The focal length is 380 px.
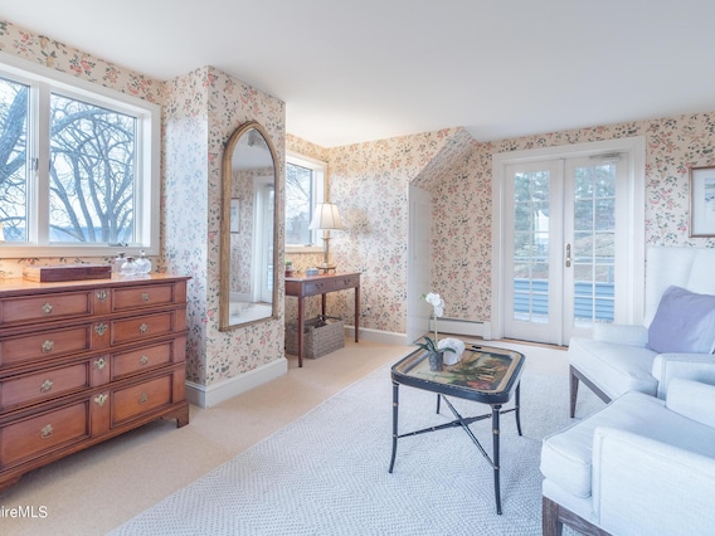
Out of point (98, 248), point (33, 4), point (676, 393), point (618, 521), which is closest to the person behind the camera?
point (618, 521)

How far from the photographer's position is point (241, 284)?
286 centimetres

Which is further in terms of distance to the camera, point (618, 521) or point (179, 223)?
point (179, 223)

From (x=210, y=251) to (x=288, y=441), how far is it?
134 centimetres

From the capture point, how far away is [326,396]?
9.14 ft

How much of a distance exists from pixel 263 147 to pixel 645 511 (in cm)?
296

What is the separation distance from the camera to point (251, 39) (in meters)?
2.26

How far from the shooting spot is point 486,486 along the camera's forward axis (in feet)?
5.76

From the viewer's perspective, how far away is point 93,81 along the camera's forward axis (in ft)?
8.09

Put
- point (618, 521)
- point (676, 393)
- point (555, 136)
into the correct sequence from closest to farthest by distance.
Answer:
point (618, 521)
point (676, 393)
point (555, 136)

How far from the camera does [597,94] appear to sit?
3068 millimetres

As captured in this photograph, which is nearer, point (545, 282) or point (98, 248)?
point (98, 248)

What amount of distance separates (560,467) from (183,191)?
2.68 m

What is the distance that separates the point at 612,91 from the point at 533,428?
261 centimetres

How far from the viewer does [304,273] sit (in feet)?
13.9

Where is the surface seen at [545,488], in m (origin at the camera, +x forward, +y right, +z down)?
(1.32, 0.65, 0.76)

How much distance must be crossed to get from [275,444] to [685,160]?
426cm

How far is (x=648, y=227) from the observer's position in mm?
3723

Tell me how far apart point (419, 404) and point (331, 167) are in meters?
3.07

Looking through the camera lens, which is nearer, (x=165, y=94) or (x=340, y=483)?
(x=340, y=483)

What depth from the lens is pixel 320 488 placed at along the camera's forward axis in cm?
172

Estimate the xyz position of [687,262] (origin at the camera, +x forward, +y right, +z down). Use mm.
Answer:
(2365, 2029, -35)

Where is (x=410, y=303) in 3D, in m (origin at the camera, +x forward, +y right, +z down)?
(4.30, 0.60, 0.40)
